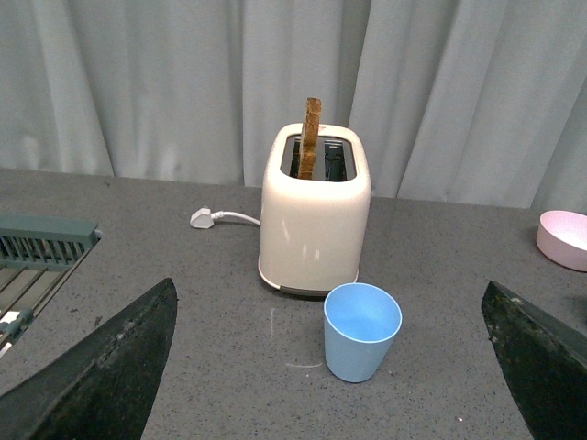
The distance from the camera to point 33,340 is 0.412 meters.
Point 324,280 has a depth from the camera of 0.460 meters.
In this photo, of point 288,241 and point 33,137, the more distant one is point 33,137.
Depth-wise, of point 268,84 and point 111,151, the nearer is point 268,84.
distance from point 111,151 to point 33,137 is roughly 0.155 meters
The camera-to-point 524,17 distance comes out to 0.545 meters.
